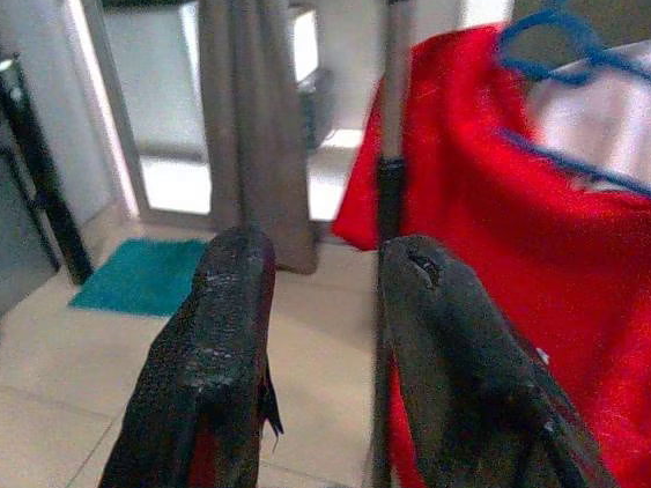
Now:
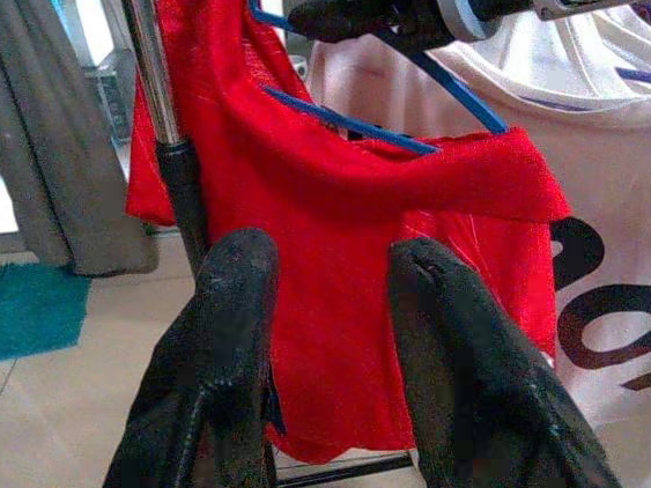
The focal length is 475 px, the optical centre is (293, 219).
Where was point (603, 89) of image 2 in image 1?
out of view
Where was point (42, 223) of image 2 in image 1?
[230, 211]
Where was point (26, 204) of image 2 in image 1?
[221, 191]
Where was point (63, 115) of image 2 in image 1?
[271, 121]
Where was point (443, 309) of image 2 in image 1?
on the gripper
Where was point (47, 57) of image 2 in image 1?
[271, 71]
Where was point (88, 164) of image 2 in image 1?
[281, 167]
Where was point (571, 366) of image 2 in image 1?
out of view
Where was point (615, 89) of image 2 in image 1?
out of view
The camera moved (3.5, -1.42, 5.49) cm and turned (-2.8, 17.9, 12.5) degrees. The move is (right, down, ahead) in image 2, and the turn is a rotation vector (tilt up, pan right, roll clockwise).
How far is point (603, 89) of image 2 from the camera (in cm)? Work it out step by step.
In image 1: out of view, so can't triangulate
Estimated depth ≈ 38.3 cm
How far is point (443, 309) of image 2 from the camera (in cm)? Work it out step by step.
In image 1: it moves with the camera, so can't triangulate
Estimated depth ≈ 7.1 cm
